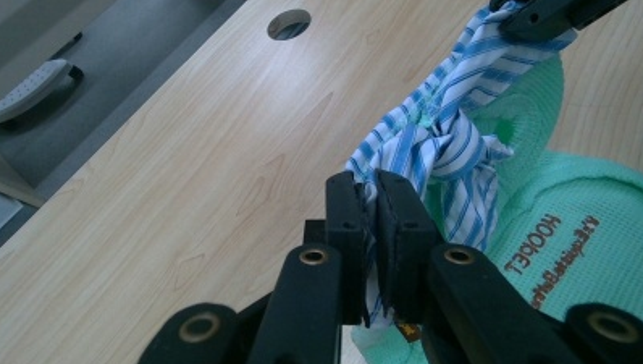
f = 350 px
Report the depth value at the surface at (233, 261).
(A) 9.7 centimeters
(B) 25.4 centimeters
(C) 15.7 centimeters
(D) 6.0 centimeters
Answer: B
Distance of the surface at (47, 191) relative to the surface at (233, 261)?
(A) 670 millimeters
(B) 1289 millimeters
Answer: B
